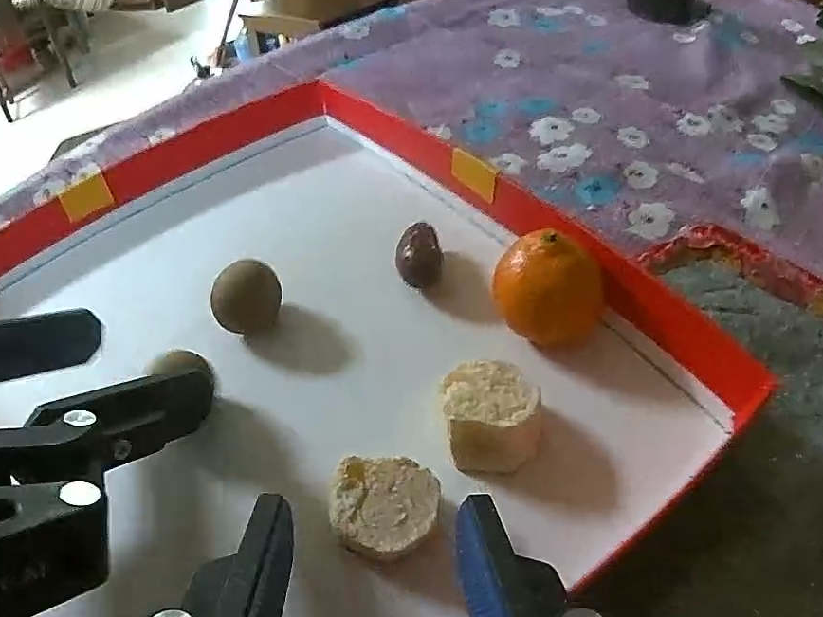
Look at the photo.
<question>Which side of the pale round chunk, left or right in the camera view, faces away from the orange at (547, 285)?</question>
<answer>left</answer>
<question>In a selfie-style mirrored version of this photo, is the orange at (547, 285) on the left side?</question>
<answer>yes</answer>
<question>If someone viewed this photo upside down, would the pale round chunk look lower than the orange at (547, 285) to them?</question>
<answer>no</answer>
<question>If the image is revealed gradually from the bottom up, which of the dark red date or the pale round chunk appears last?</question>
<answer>the dark red date</answer>
